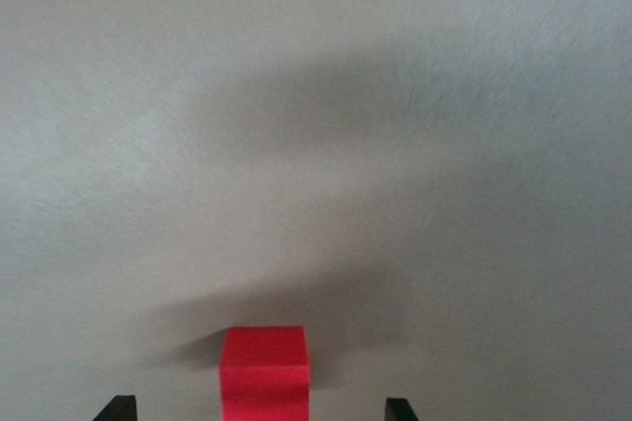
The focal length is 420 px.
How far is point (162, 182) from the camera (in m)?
0.162
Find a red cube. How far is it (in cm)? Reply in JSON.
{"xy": [267, 386], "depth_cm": 15.7}
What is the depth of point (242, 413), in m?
0.160
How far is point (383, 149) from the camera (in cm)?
15.9
